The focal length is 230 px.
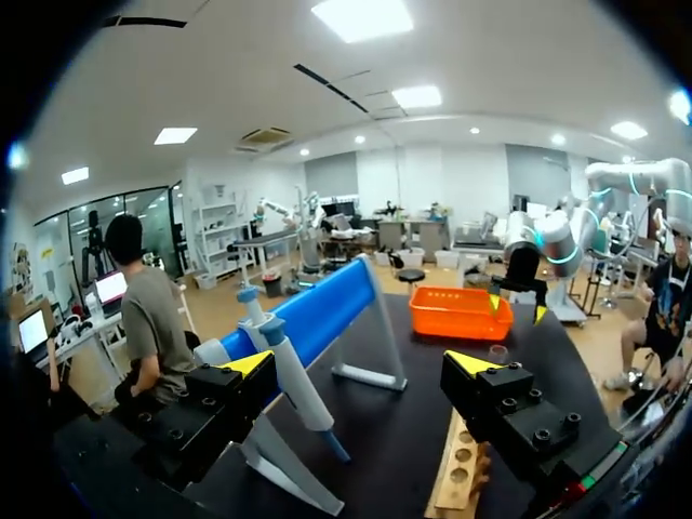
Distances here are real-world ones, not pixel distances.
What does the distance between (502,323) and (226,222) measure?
16.303 ft

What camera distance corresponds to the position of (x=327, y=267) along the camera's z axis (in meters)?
2.982

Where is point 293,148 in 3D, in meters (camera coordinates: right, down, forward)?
(-1.355, -2.609, 4.296)

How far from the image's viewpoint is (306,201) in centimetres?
344.0

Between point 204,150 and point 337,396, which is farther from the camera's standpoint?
point 204,150

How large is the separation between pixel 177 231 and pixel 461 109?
6.389m

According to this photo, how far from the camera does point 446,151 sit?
439.4cm

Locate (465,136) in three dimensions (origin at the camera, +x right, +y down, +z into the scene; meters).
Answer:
(2.268, -2.799, 3.824)

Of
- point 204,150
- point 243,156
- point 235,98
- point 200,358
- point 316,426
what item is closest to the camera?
point 200,358

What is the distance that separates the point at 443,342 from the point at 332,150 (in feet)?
18.234

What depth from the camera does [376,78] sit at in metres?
1.944

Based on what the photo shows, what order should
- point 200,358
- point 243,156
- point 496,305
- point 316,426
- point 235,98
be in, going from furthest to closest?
point 243,156 > point 235,98 > point 496,305 > point 316,426 > point 200,358

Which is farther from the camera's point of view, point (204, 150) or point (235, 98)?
point (204, 150)

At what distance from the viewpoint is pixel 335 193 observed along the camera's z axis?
5.856 metres

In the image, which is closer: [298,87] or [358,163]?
[298,87]

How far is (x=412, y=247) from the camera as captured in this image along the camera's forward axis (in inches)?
159.25

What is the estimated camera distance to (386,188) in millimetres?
5348

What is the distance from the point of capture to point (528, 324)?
1.815 feet

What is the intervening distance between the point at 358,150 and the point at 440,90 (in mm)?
3357

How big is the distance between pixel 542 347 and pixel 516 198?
16.597 ft

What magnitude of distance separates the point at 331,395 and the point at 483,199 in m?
5.266

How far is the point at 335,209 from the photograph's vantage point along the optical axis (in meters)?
5.789

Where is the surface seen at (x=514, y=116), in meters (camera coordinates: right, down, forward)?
(2.520, -2.477, 2.396)
